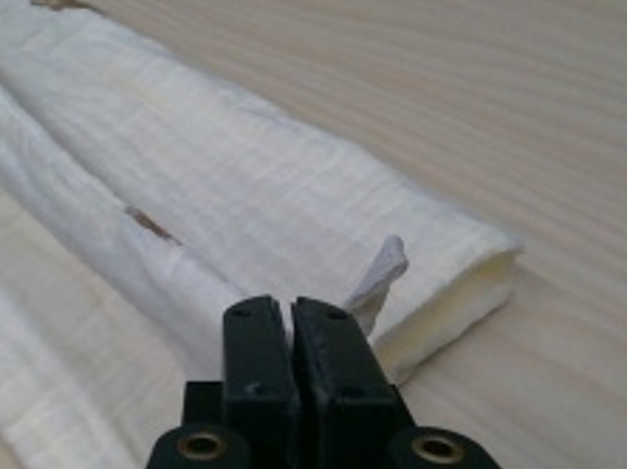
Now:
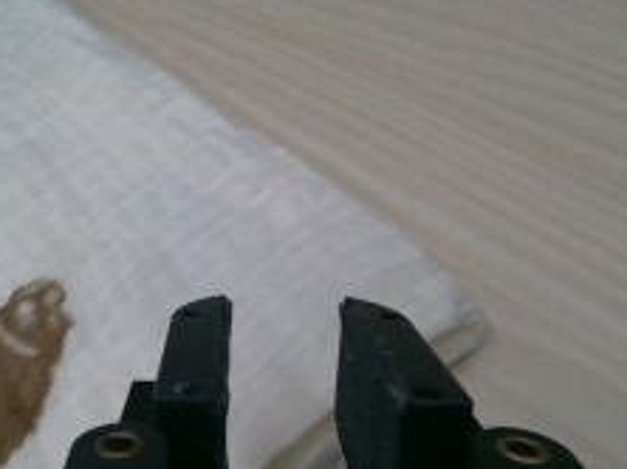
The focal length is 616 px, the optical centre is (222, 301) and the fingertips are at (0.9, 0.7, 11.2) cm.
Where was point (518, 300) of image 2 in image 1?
[536, 268]
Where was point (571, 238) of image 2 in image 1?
[581, 219]
